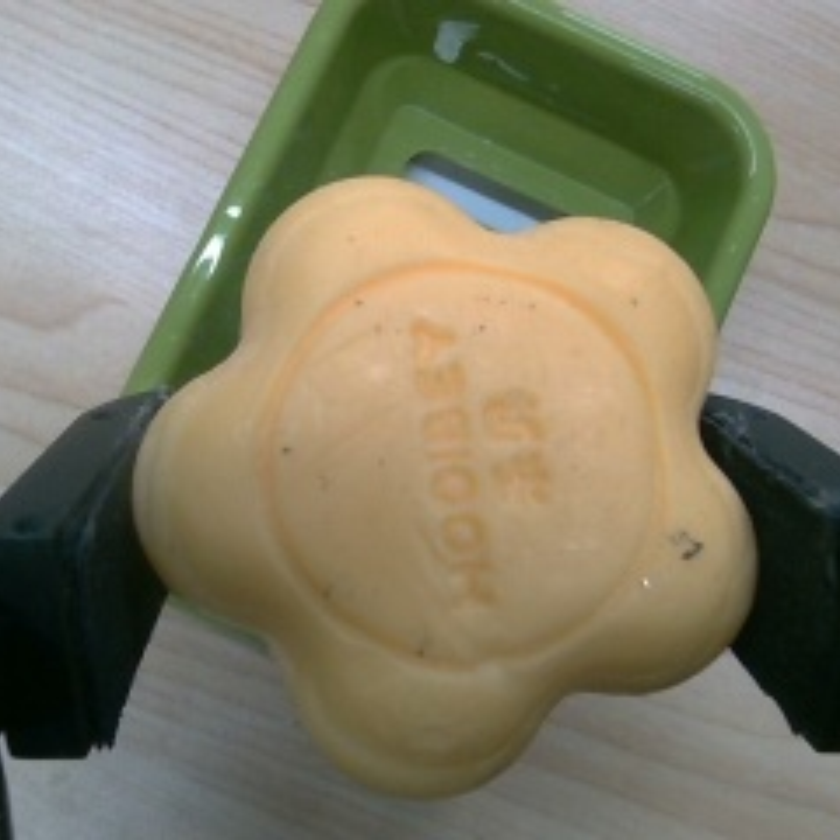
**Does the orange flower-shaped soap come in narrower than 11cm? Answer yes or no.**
Yes

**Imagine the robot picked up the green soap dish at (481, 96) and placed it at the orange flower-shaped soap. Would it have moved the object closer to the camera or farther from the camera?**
Closer

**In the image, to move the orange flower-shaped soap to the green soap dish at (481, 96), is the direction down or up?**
Up

